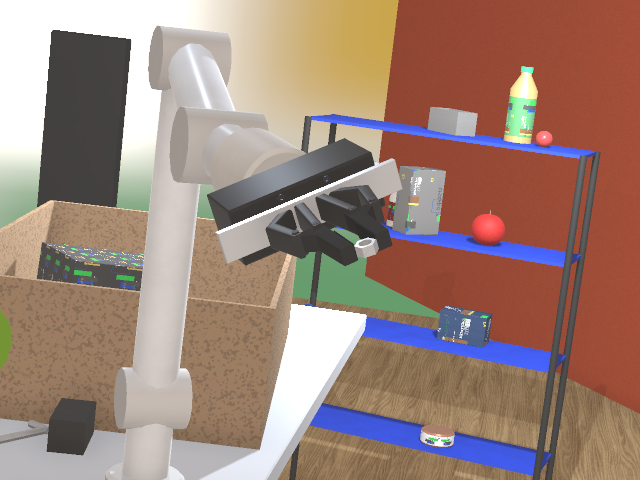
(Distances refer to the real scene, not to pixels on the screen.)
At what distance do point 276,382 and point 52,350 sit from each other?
0.402 meters

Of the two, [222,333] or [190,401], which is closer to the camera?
[190,401]

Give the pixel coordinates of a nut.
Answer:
(366, 247)

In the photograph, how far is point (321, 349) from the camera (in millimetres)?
2097

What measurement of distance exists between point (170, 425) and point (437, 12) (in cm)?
528.8

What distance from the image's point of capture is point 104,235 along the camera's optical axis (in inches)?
84.84

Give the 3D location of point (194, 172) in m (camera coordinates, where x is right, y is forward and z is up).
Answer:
(-0.098, 1.059, 0.053)

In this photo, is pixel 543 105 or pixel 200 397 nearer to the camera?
pixel 200 397

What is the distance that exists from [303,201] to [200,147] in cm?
17.0

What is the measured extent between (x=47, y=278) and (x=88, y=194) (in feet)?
8.818

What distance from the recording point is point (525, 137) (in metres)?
3.318

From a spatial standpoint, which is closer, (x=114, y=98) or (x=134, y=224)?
(x=134, y=224)

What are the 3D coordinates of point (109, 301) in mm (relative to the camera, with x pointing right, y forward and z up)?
(-243, 1564, -71)

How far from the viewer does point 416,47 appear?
259.93 inches

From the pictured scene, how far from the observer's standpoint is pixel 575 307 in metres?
3.392

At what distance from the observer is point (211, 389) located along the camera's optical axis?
62.07 inches

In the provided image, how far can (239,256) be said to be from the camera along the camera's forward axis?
0.900 meters

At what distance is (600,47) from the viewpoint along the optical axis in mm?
5255
